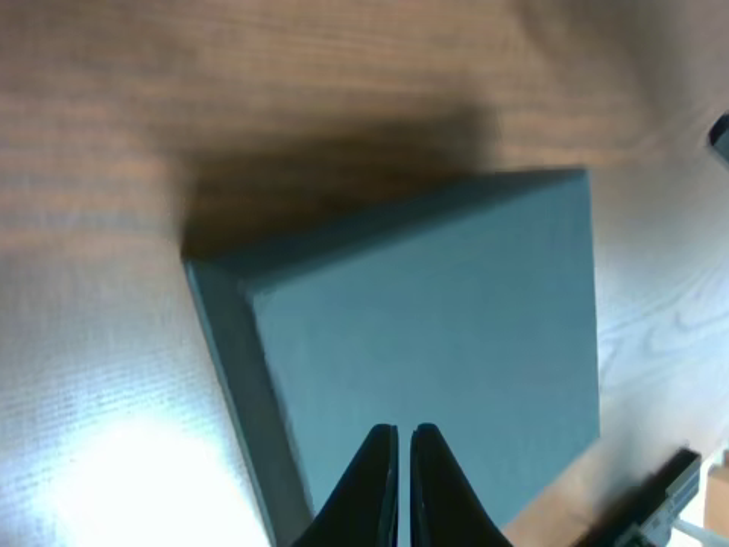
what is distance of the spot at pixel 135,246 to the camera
Approximately 0.222m.
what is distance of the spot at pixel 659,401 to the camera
Approximately 0.553m.
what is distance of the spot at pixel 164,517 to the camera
Approximately 0.245m.
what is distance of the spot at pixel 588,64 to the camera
Approximately 0.385m.
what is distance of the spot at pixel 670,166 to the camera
Approximately 0.488m.
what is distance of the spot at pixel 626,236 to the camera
Approximately 0.457m.
